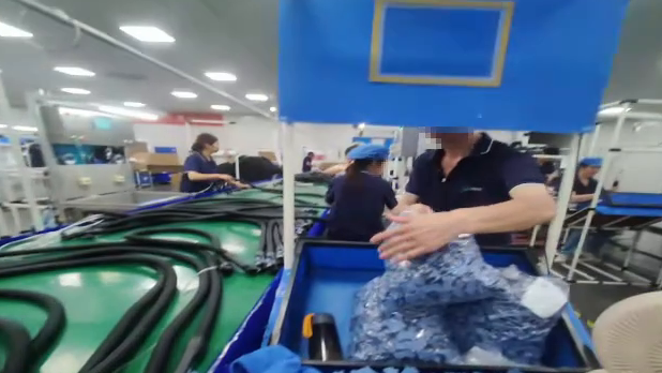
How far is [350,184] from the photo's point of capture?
2.030 meters

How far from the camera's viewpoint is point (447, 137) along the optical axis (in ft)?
3.699

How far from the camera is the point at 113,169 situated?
137.70 inches

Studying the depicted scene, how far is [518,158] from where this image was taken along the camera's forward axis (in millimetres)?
1026

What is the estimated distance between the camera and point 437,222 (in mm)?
637

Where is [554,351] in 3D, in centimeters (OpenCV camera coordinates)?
(48.7, 46.9, 62.2)

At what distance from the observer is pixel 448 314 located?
712 millimetres

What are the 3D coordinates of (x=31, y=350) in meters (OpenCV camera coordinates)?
(-0.631, 0.459, 0.689)

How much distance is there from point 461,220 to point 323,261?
50.6cm

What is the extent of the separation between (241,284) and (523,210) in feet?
3.124

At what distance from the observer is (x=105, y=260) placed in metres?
1.530

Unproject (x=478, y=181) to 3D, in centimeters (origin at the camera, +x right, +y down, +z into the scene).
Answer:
(48.0, -2.0, 107.6)

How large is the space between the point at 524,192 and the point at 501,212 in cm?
19.7

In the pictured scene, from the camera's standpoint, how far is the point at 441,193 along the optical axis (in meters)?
1.182

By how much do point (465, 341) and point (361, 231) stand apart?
1.383m

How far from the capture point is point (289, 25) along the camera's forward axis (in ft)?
3.008
